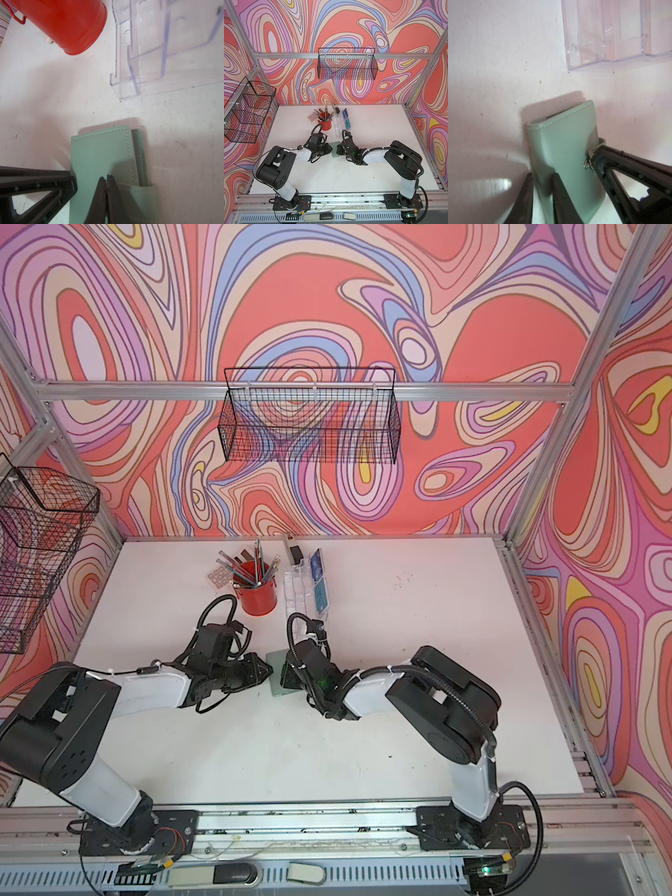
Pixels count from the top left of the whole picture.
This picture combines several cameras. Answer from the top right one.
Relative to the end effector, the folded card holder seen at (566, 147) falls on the right.
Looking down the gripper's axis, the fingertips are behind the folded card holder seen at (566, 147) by 0.016 m.
